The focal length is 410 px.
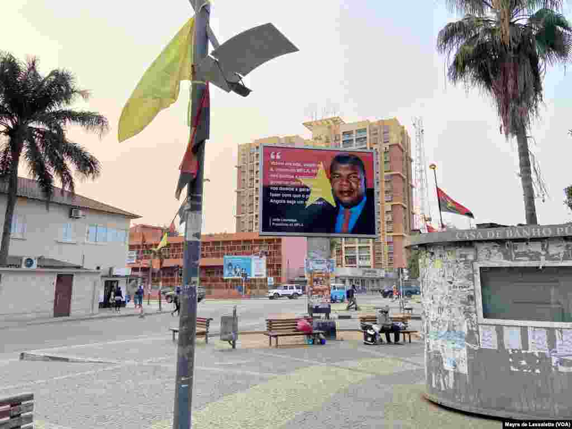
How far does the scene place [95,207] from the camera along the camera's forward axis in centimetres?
3403

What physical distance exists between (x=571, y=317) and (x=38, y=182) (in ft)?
95.0

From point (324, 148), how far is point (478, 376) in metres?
11.3

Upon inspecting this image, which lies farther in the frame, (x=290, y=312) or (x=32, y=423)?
(x=290, y=312)

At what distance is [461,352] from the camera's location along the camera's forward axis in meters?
6.09

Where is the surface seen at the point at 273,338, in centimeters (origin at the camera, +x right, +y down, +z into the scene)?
(-46, 458, 1533)

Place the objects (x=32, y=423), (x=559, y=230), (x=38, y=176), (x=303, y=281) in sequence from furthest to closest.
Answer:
(x=303, y=281), (x=38, y=176), (x=559, y=230), (x=32, y=423)

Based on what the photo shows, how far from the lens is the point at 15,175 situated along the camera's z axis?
25547mm

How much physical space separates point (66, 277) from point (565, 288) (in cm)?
2740

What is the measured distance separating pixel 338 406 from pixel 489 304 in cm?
277

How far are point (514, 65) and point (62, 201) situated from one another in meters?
30.5

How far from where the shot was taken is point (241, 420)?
19.4ft

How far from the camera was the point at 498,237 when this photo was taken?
5.94 m

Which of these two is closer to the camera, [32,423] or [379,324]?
[32,423]

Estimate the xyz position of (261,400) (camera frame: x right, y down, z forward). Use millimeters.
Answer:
(-404, 3090, 6895)

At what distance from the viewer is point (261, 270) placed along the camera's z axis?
62.6 m

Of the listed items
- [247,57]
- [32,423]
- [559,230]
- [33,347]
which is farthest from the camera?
[33,347]

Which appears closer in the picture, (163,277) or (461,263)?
(461,263)

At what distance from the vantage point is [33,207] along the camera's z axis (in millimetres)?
29844

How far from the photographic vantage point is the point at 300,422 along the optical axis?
5.81 m

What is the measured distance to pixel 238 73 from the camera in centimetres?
352

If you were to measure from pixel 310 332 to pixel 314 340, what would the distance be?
1.58 ft

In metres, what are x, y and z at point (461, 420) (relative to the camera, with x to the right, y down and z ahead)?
(2.44, 2.88, 5.77)
